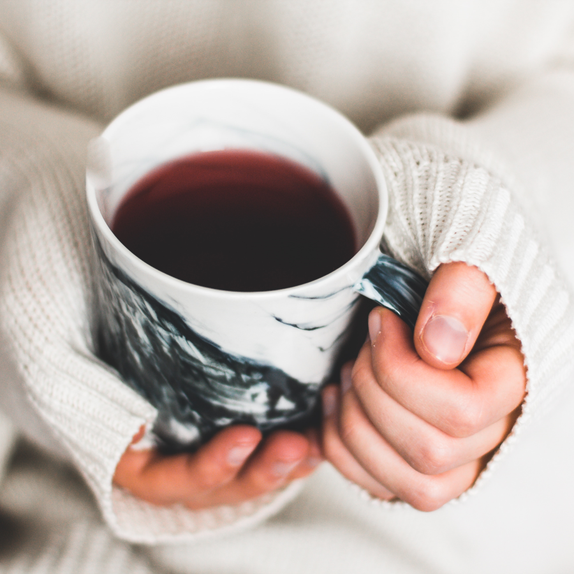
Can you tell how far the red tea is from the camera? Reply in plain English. 23.5 cm or so.
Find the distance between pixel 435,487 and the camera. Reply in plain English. Roughly 23.0 cm from the viewpoint.
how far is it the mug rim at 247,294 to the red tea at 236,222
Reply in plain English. ~5.8 cm
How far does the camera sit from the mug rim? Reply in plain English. It's roughly 18.1 cm from the lens.
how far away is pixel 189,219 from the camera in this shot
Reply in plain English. Looks like 23.3 cm.
